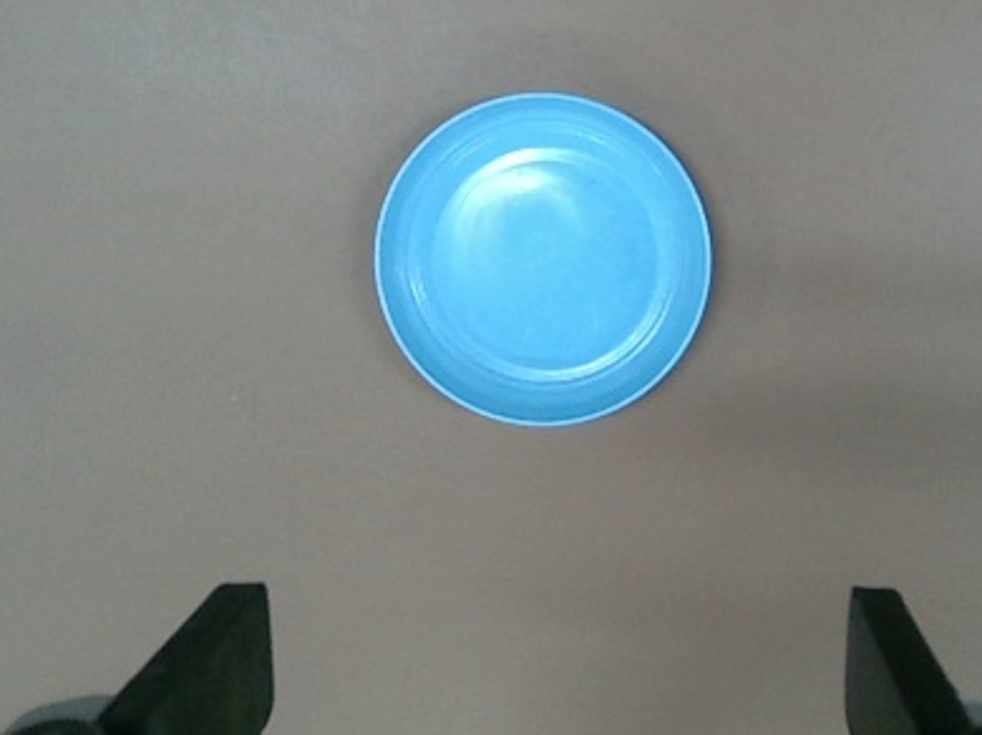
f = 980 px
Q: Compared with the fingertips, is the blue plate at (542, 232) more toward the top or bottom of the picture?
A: top
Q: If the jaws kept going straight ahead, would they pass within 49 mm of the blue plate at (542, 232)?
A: no
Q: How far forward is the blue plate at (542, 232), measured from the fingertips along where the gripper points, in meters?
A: 0.440
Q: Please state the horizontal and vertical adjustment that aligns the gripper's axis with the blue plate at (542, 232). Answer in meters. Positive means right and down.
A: [-0.038, -0.050]
